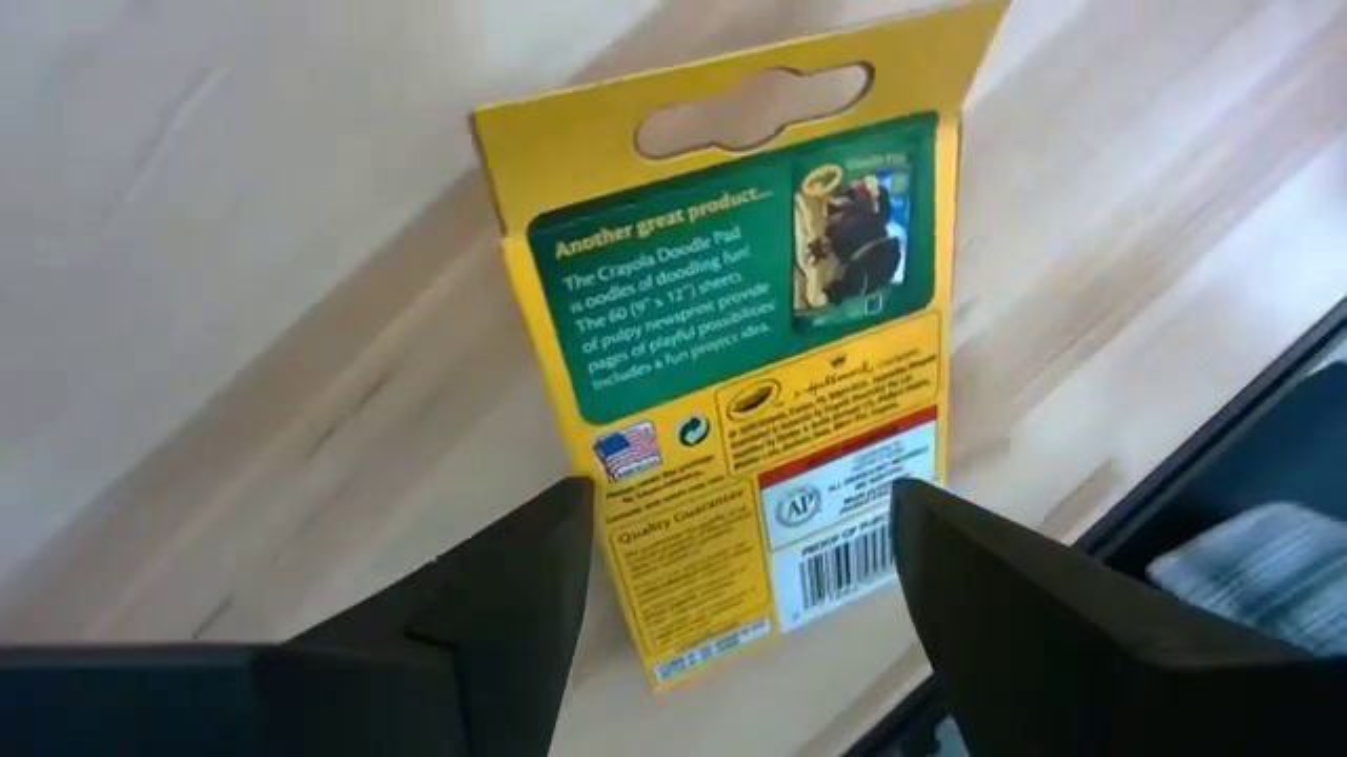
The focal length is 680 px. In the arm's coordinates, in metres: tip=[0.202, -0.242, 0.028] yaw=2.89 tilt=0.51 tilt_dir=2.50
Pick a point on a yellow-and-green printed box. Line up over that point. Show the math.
Yellow-and-green printed box: pixel (725, 360)
Where the gripper would land: (718, 476)
Error right in the image ≈ 0.002 m
Error up in the image ≈ 0.022 m
Image right, in the arm's axes = (cos(yaw), sin(yaw)) = (cos(2.89), sin(2.89)) = (-0.969, 0.249)
Image up, in the arm's axes = (-sin(yaw), cos(yaw)) = (-0.249, -0.969)
Move = error right * image right + error up * image up = 0.002 * (-0.969, 0.249) + 0.022 * (-0.249, -0.969) = (-0.007, -0.021) m
Goal = tip + move = (0.202, -0.242) + (-0.007, -0.021) = (0.195, -0.263) m
Length of the move = sqrt((-0.007)^2 + (-0.021)^2) = 0.022 m
Lined up to begin with (within 0.02 m)? 0.022 >= 0.02, so no
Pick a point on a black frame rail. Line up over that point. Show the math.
Black frame rail: pixel (1202, 448)
Where the gripper would land: (718, 476)
Error right in the image ≈ 0.167 m
Error up in the image ≈ -0.048 m (as if seen from straight overhead; perspective puts the point's pixel above the landing spot)
Image right, in the arm's axes = (cos(yaw), sin(yaw)) = (cos(2.89), sin(2.89)) = (-0.969, 0.249)
Image up, in the arm's axes = (-sin(yaw), cos(yaw)) = (-0.249, -0.969)
Move = error right * image right + error up * image up = 0.167 * (-0.969, 0.249) + (-0.048) * (-0.249, -0.969) = (-0.150, 0.088) m
Goal = tip + move = (0.202, -0.242) + (-0.150, 0.088) = (0.052, -0.154) m
Length of the move = sqrt((-0.150)^2 + 0.088^2) = 0.174 m
Lined up to begin with (within 0.02 m)? 0.174 >= 0.02, so no
